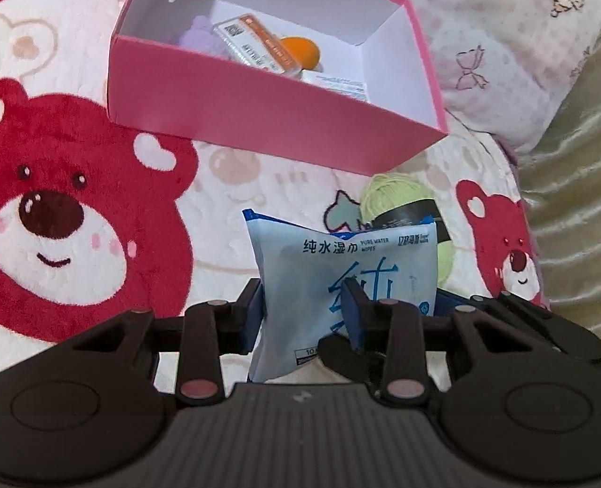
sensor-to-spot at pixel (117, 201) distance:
9.7 inches
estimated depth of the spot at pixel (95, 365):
2.5 inches
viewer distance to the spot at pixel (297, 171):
13.1 inches
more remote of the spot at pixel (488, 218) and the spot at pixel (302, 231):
the spot at pixel (488, 218)
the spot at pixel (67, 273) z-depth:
8.4 inches
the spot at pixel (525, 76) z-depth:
16.4 inches
